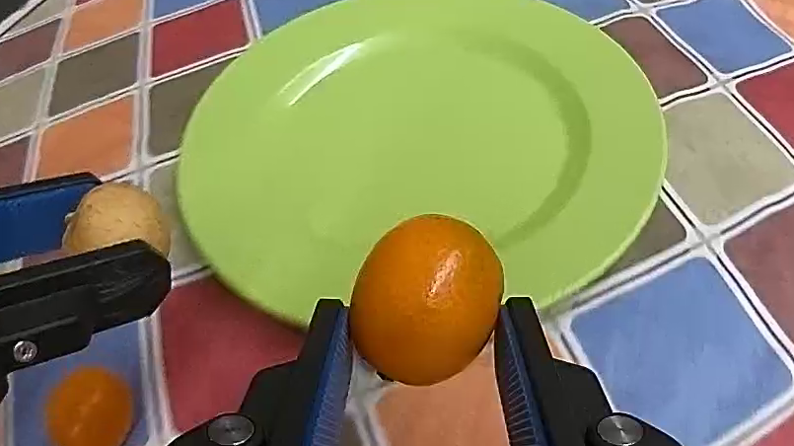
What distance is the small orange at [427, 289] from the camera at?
Estimated at 10.9 centimeters.

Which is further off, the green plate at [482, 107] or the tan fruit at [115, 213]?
The green plate is farther.

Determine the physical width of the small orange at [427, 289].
Probably around 2.8 centimeters.

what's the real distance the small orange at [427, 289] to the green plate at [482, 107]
Roughly 18.6 centimeters in a straight line.

